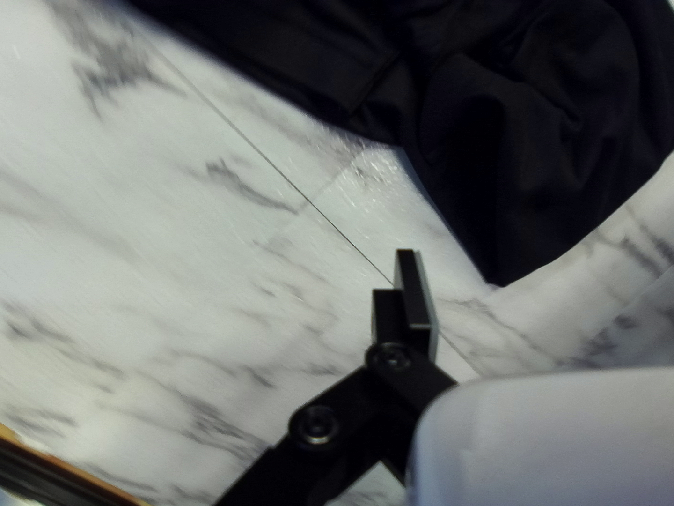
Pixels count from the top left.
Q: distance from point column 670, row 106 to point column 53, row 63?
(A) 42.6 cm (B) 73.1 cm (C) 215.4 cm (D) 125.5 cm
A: (A) 42.6 cm
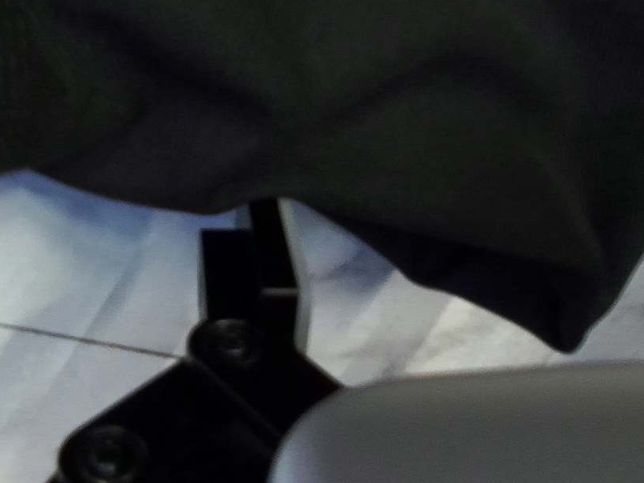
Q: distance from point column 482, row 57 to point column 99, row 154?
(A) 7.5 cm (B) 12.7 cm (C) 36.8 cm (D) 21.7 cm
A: (A) 7.5 cm
